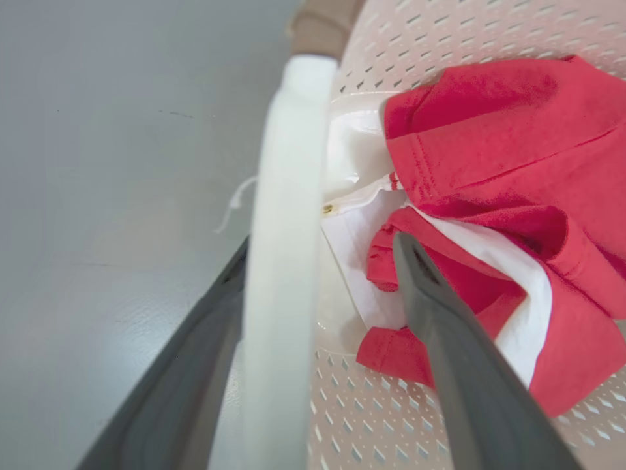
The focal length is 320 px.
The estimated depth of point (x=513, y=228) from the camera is 14.7 cm.
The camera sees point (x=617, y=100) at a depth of 13.3 cm.
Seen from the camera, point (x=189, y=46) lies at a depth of 17.6 cm.
